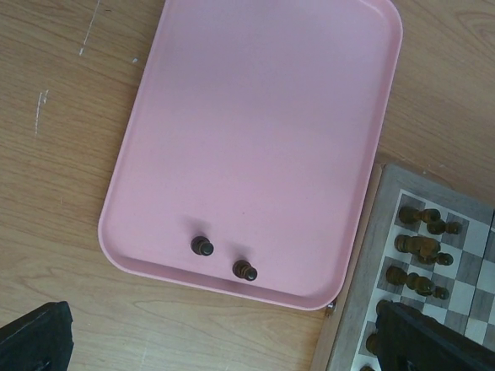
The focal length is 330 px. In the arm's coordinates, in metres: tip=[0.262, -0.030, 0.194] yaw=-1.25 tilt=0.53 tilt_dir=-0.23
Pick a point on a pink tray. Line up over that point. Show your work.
Pink tray: at (254, 130)
Going straight down, the gripper lands at: (159, 249)
Offset right in the picture ≈ 0.082 m
Offset up in the picture ≈ 0.100 m
Picture right, in the arm's axes = (cos(yaw), sin(yaw)) = (cos(-1.25), sin(-1.25)) = (0.315, -0.949)
Picture up, in the arm's axes = (-sin(yaw), cos(yaw)) = (0.949, 0.315)
Move = offset right × picture right + offset up × picture up = 0.082 × (0.315, -0.949) + 0.100 × (0.949, 0.315) = (0.121, -0.046) m
Goal = tip + move = (0.262, -0.030) + (0.121, -0.046) = (0.383, -0.076) m
Length of the move = √(0.121² + (-0.046)²) = 0.129 m
Already lined up (within 0.02 m)? 0.129 ≥ 0.02, so no
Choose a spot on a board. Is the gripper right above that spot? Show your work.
Board: at (467, 312)
Going straight down, the gripper lands at: (159, 249)
Offset right in the picture ≈ 0.305 m
Offset up in the picture ≈ -0.074 m
Picture right, in the arm's axes = (cos(yaw), sin(yaw)) = (cos(-1.25), sin(-1.25)) = (0.315, -0.949)
Picture up, in the arm's axes = (-sin(yaw), cos(yaw)) = (0.949, 0.315)
Move = offset right × picture right + offset up × picture up = 0.305 × (0.315, -0.949) + (-0.074) × (0.949, 0.315) = (0.026, -0.313) m
Goal = tip + move = (0.262, -0.030) + (0.026, -0.313) = (0.288, -0.343) m
Length of the move = √(0.026² + (-0.313)²) = 0.314 m
Lined up (within 0.02 m)? 0.314 ≥ 0.02, so no
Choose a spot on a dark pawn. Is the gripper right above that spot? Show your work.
Dark pawn: at (409, 215)
Going straight down, the gripper lands at: (159, 249)
Offset right in the picture ≈ 0.223 m
Offset up in the picture ≈ 0.025 m
Picture right, in the arm's axes = (cos(yaw), sin(yaw)) = (cos(-1.25), sin(-1.25)) = (0.315, -0.949)
Picture up, in the arm's axes = (-sin(yaw), cos(yaw)) = (0.949, 0.315)
Move = offset right × picture right + offset up × picture up = 0.223 × (0.315, -0.949) + 0.025 × (0.949, 0.315) = (0.094, -0.204) m
Goal = tip + move = (0.262, -0.030) + (0.094, -0.204) = (0.356, -0.234) m
Length of the move = √(0.094² + (-0.204)²) = 0.225 m
Lined up (within 0.02 m)? 0.225 ≥ 0.02, so no
